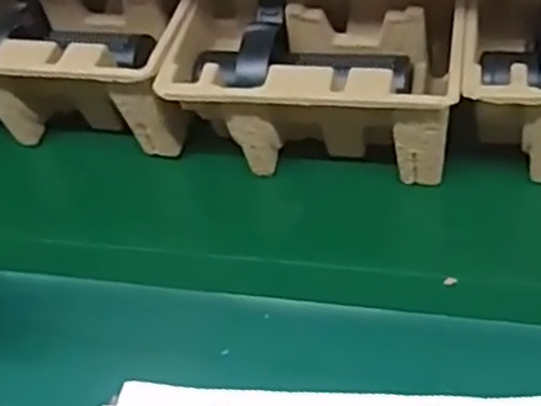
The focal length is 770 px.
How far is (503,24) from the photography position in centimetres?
61.3

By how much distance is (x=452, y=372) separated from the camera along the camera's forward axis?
52.8 cm

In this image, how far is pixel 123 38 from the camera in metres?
0.66

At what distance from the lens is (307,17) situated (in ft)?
2.01

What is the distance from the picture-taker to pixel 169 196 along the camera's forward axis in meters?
0.68

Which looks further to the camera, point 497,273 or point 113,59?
point 113,59

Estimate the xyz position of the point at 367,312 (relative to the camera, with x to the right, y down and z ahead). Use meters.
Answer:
(0.070, 0.079, 0.553)

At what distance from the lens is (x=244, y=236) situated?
65.6 cm

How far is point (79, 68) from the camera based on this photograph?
608mm

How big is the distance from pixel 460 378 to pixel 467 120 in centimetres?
22.1

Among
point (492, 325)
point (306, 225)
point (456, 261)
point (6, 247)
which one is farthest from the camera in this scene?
point (6, 247)

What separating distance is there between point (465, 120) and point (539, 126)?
78 millimetres

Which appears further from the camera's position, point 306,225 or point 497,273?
point 306,225

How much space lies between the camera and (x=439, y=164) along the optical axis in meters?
0.61

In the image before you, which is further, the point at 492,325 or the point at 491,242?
the point at 491,242

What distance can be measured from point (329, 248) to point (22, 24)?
1.154 ft

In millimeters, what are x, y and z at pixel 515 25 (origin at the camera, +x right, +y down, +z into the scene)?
(199, -144, 611)

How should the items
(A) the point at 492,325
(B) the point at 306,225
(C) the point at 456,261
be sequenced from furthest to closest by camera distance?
1. (B) the point at 306,225
2. (C) the point at 456,261
3. (A) the point at 492,325

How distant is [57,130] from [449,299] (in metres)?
0.40

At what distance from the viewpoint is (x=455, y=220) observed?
601 millimetres

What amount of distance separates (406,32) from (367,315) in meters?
0.22

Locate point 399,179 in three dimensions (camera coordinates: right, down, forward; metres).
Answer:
(0.105, -0.019, 0.621)

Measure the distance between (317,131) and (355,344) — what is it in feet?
0.60
